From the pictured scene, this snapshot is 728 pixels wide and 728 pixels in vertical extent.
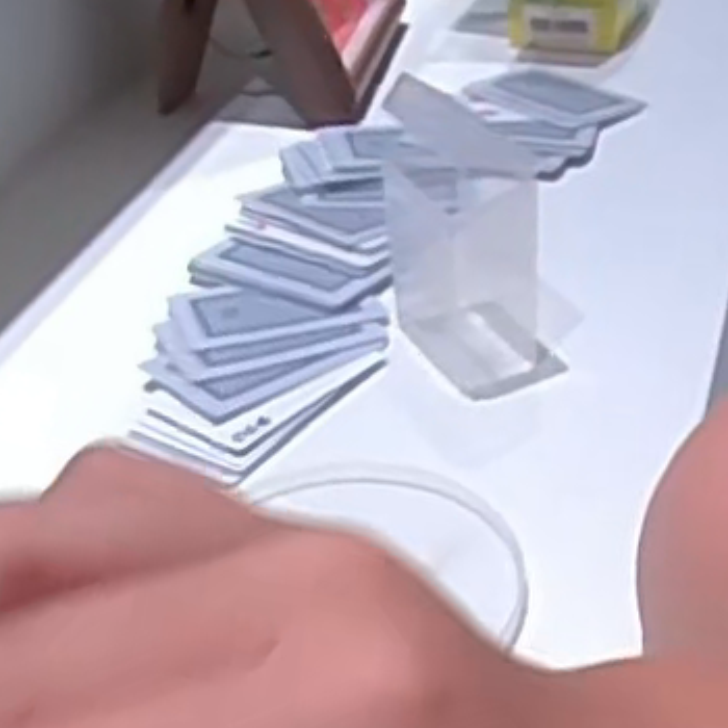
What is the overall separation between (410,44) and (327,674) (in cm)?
71.4

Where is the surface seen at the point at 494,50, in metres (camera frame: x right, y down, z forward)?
(0.078, -0.188, 0.818)

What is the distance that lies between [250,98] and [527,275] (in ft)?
0.80

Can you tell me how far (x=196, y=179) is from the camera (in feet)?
2.32

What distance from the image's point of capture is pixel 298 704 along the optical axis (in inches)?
5.94

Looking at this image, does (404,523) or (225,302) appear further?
(225,302)

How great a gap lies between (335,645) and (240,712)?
1.4cm

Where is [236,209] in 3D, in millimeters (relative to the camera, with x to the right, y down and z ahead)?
(-61, -73, 646)

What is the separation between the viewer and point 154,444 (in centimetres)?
50.8

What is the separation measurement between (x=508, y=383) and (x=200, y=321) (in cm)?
13.3

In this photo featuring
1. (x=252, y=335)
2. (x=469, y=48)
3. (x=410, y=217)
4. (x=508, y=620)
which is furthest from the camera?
(x=469, y=48)

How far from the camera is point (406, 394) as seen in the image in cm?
52.9

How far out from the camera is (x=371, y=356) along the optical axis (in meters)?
0.55

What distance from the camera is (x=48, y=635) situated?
15.9 cm

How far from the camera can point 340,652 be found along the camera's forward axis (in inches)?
6.22

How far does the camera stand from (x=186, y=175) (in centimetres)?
71.6

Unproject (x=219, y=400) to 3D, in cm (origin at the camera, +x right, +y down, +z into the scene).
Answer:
(-5.5, 1.4, 52.0)

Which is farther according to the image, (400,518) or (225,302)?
(225,302)

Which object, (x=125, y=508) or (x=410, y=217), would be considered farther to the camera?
(x=410, y=217)

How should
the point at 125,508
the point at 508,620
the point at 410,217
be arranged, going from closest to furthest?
1. the point at 125,508
2. the point at 508,620
3. the point at 410,217

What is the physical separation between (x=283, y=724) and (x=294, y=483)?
327mm

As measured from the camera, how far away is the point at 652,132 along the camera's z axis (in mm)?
724

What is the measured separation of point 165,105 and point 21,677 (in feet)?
2.16
